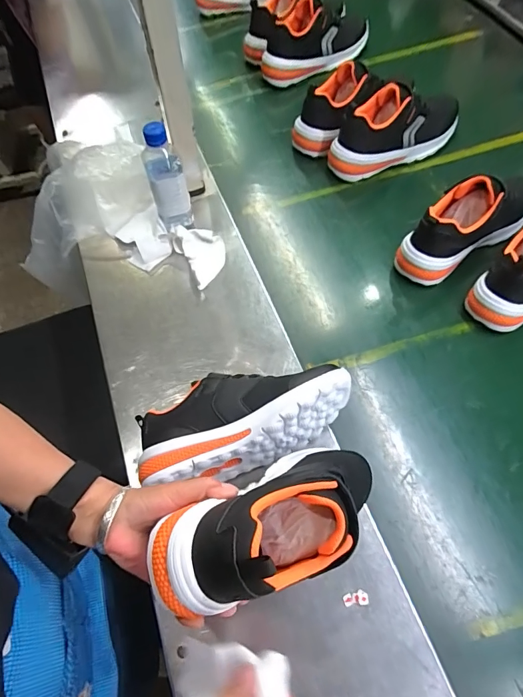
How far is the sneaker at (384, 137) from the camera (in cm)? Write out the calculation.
Edges: (327, 154), (458, 109)
True size across the view ≈ 25.2 cm
Size in pixels = √((458 − 327)² + (154 − 109)²) = 139 px
Focal length ≈ 410 px
Distance from the camera = focal length × true size ÷ size in pixels = 410 × 25.2 ÷ 139 = 74.3 cm
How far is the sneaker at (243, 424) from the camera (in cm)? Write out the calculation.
Edges: (137, 420), (346, 405)
True size across the view ≈ 25.2 cm
Size in pixels = √((346 − 137)² + (420 − 405)²) = 210 px
Distance from the camera = focal length × true size ÷ size in pixels = 410 × 25.2 ÷ 210 = 49.2 cm
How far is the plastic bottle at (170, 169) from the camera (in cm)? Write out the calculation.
Edges: (150, 121), (181, 226)
True size across the view ≈ 17.4 cm
Size in pixels = √((181 − 150)² + (226 − 121)²) = 109 px
Distance from the camera = focal length × true size ÷ size in pixels = 410 × 17.4 ÷ 109 = 65.4 cm
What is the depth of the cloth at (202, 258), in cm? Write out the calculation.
Edges: (200, 228), (200, 291)
True size across the view ≈ 10.3 cm
Size in pixels = 291 − 228 = 63 px
Distance from the camera = focal length × true size ÷ size in pixels = 410 × 10.3 ÷ 63 = 67.0 cm
